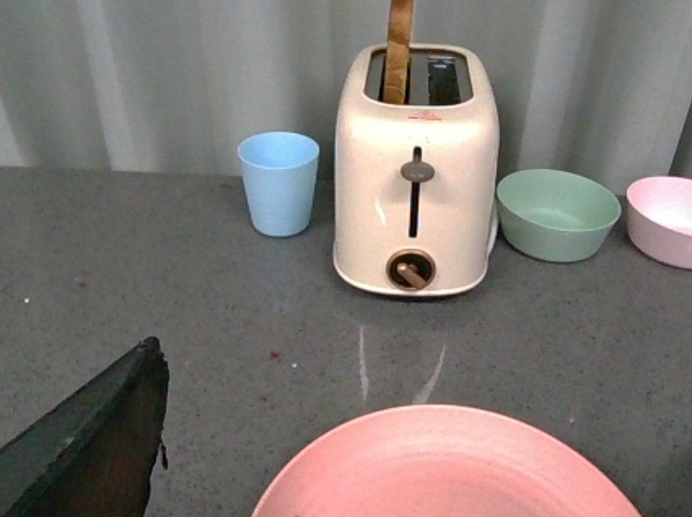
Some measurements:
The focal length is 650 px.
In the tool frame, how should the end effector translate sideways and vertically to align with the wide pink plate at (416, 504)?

Right by 1.9 cm; down by 27.6 cm.

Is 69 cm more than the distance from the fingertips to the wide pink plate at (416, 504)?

Yes.

